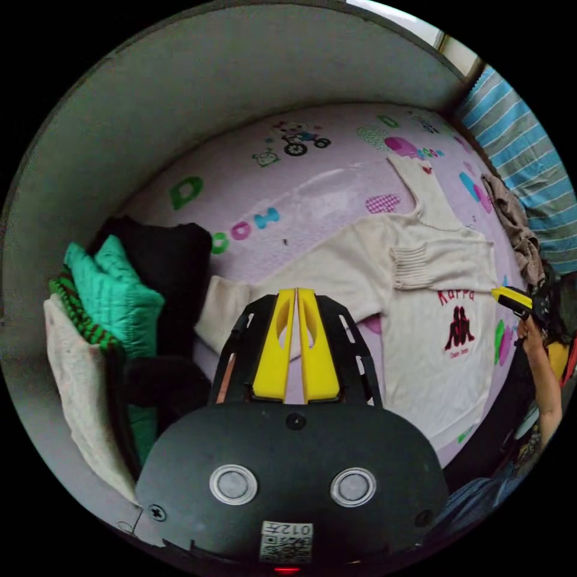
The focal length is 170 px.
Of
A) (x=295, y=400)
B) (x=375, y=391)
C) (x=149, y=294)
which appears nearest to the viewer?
(x=375, y=391)

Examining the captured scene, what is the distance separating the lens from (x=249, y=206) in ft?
0.85

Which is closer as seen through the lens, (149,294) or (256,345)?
(256,345)

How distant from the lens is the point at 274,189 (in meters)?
0.26

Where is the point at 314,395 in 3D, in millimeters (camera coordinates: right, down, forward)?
(9, 42, 60)

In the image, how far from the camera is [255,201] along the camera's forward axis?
26.2cm

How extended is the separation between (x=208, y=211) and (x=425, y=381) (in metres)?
0.50

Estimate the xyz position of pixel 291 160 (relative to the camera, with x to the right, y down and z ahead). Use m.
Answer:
(0.001, -0.259, 0.271)

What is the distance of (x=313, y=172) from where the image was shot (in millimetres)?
267

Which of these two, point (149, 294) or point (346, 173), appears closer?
point (149, 294)

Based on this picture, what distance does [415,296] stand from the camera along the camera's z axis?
0.24 metres

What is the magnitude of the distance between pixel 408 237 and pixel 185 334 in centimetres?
39.8

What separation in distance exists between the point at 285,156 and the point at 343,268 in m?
0.25

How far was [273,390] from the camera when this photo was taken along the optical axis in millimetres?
61

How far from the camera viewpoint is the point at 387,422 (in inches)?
1.70

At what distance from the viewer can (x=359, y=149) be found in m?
0.28

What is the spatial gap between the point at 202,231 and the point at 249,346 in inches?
7.47

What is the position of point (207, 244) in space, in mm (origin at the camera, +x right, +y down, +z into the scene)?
(-115, -66, 210)

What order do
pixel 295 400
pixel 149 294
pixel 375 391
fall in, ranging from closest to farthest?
pixel 375 391 < pixel 149 294 < pixel 295 400

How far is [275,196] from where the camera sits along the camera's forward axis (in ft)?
0.86

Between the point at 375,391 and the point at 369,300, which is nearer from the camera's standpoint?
the point at 375,391

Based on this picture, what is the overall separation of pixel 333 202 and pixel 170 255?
0.26m

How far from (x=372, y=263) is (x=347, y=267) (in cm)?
4.2
